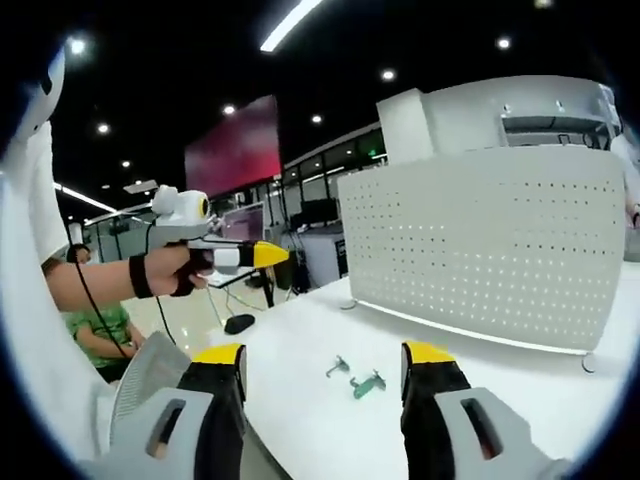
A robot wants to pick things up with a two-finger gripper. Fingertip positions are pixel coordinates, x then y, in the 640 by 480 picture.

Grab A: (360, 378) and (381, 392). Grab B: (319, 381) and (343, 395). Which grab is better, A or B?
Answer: A

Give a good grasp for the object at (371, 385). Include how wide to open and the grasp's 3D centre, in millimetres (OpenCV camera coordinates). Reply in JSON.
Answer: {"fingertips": [[355, 385], [374, 394]], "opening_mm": 39, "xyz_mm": [68, 235, 283]}

